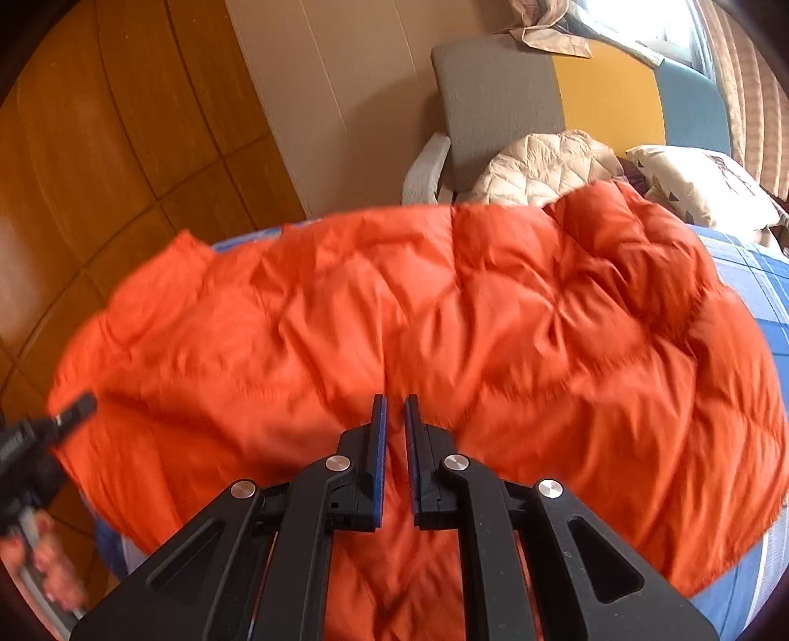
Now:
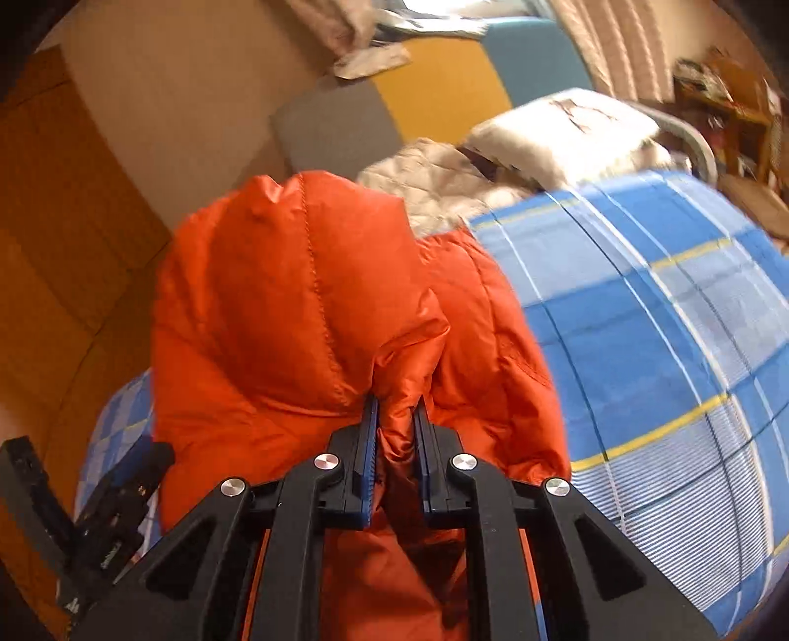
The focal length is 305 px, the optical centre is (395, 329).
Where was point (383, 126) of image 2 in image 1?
[550, 103]
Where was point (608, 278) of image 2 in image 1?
[773, 319]
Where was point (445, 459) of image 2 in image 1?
on the gripper
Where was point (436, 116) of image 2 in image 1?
[600, 117]
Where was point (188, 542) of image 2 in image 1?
on the gripper
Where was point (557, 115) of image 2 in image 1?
[714, 168]
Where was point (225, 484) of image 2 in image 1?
on the gripper
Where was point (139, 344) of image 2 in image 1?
[199, 226]
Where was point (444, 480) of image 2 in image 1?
on the gripper
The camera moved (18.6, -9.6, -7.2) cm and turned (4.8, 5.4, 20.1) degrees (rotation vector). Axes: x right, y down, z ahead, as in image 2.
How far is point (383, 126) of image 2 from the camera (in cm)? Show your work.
Match in image 1: (550, 103)
Lens distortion: too large to triangulate
Depth ≈ 79.5 cm
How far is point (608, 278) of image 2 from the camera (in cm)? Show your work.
Match in image 1: (773, 319)
Lens distortion: too large to triangulate
Depth ≈ 24.3 cm
